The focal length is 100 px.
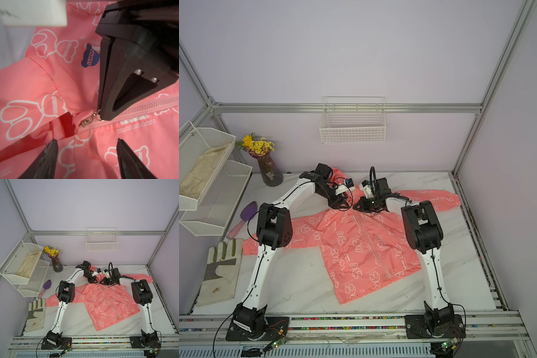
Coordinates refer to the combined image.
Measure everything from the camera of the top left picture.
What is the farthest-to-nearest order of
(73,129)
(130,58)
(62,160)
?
(73,129) → (62,160) → (130,58)

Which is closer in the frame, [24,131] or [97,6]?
[24,131]

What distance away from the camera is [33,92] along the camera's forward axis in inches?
4.98

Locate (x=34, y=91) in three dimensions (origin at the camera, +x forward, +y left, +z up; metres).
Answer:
(0.127, 0.070, -0.002)

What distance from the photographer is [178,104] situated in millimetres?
142

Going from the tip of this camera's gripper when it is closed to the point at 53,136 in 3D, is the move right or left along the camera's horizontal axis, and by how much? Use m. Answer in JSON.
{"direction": "left", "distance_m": 0.045}

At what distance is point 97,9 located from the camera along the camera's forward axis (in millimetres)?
177

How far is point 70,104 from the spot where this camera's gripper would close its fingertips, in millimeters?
58

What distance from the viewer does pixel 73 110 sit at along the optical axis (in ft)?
0.450

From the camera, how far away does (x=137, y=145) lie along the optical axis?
0.127 metres

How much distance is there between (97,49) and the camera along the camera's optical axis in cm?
16.0

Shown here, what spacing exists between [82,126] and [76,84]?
0.180 feet

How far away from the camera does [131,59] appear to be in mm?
70

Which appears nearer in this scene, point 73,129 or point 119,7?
point 119,7

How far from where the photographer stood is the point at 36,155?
0.111 metres

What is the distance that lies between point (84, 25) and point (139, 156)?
20.0cm

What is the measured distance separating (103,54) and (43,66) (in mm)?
90

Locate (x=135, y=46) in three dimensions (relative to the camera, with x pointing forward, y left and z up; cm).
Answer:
(6.5, -3.0, 2.6)

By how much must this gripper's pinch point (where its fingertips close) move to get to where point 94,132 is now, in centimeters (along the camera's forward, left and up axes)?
(3.5, -0.6, -0.2)

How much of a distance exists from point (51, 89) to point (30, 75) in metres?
0.031

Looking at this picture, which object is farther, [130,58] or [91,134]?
[91,134]

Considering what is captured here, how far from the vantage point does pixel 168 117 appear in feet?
0.460

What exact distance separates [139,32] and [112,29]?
0.029m

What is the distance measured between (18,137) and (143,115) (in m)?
0.157

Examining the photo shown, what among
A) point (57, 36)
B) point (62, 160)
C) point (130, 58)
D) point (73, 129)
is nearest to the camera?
point (130, 58)

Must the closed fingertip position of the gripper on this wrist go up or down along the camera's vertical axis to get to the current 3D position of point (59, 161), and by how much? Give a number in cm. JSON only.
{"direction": "down", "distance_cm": 2.4}

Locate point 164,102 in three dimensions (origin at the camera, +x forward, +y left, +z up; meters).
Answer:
(0.142, -0.106, -0.018)
